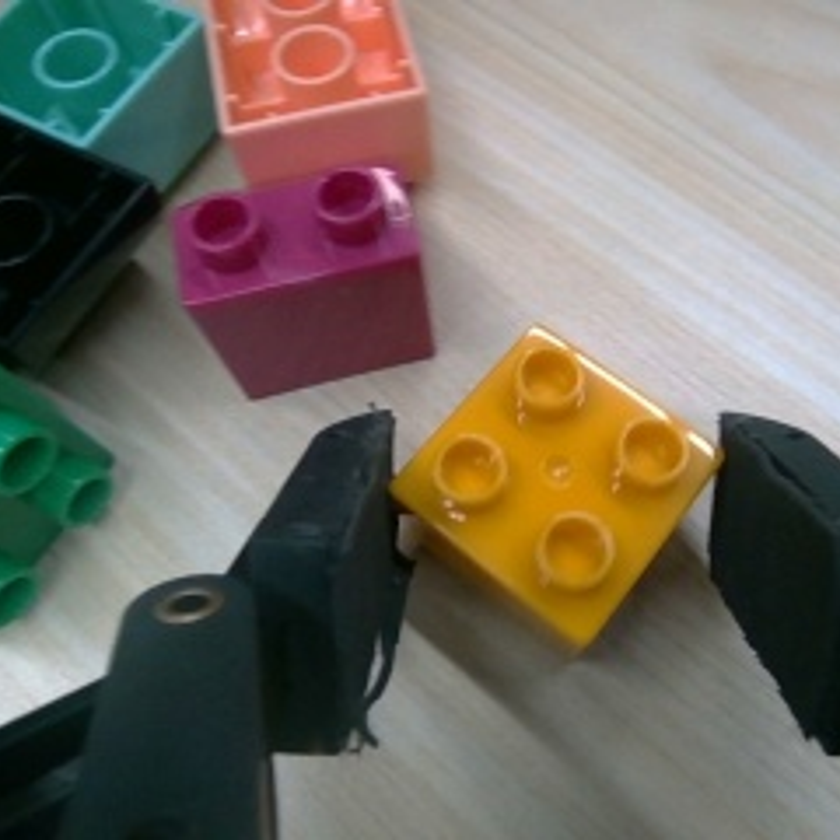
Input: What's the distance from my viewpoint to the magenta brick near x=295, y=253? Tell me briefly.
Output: Around 0.100 metres.
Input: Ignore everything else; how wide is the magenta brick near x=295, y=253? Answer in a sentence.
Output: My estimate is 0.030 metres.
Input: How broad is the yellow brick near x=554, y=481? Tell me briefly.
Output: Roughly 0.027 metres.
